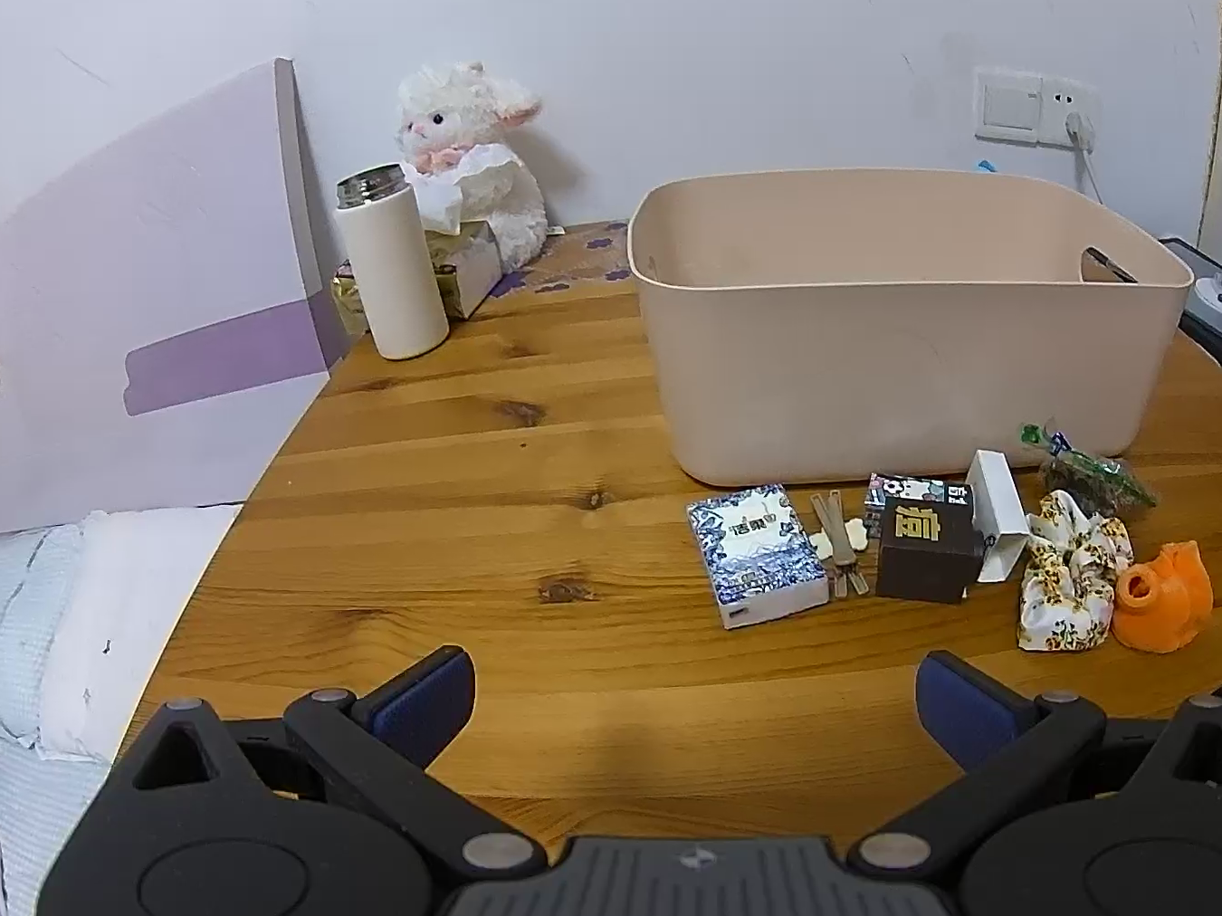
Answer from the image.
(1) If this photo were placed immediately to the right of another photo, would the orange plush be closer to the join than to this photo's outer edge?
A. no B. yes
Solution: A. no
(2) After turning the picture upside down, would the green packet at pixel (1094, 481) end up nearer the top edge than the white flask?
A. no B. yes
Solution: B. yes
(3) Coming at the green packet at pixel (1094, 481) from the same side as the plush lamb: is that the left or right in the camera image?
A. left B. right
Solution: A. left
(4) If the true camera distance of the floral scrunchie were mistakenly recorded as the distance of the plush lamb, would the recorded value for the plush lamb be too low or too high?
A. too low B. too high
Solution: A. too low
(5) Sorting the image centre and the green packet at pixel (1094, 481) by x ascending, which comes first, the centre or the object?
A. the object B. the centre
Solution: B. the centre
